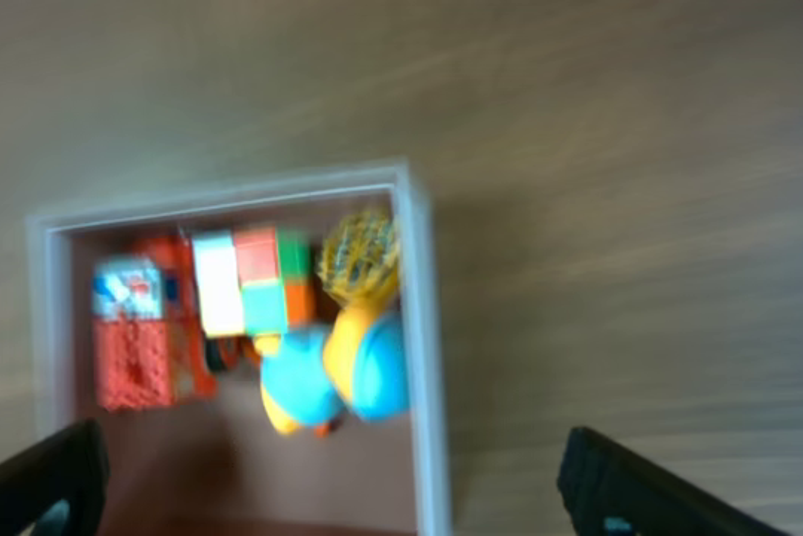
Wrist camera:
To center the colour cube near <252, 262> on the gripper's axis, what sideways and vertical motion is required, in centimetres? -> 4.8 centimetres to the left; 3.2 centimetres down
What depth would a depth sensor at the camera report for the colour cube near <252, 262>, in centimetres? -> 25.1 centimetres
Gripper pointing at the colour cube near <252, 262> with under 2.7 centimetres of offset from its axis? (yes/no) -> no
